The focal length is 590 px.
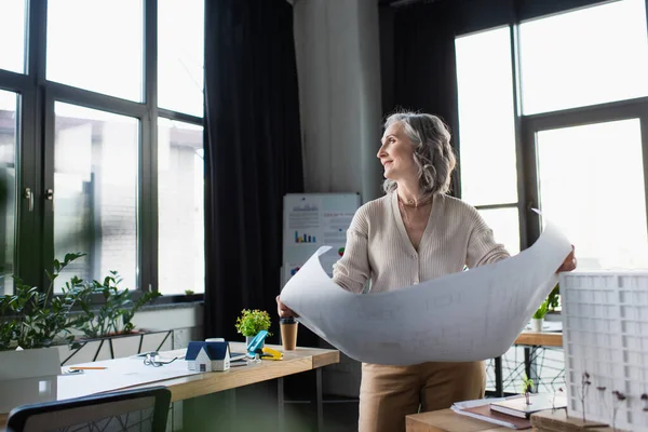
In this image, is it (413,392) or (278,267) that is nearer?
(413,392)

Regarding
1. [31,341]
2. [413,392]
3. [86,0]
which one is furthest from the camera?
[86,0]

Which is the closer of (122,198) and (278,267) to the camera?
(122,198)

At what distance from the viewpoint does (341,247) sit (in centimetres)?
492

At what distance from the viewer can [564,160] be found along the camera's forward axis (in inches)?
184

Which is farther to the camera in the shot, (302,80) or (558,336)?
(302,80)

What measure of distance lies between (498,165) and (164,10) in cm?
296

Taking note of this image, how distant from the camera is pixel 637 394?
83cm

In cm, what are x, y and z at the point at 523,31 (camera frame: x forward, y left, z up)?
(491, -167, 154)

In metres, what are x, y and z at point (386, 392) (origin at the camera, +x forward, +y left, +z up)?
(1.59, -0.17, -0.48)

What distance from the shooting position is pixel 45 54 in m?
3.56

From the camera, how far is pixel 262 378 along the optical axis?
2.13 meters

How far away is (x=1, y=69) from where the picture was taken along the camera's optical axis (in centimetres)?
332

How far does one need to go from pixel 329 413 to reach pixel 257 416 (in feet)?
1.80

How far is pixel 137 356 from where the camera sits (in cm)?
236

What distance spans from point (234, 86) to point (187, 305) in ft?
5.83

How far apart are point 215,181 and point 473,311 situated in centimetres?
375

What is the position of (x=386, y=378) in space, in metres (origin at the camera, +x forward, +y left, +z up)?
(1.59, -0.17, -0.44)

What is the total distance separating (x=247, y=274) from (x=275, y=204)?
0.71 meters

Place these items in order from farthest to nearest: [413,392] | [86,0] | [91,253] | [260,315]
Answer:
[86,0] > [260,315] > [413,392] > [91,253]

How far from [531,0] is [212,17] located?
2608 millimetres

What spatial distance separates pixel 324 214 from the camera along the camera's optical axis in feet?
16.3

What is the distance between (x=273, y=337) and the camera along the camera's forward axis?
15.8ft
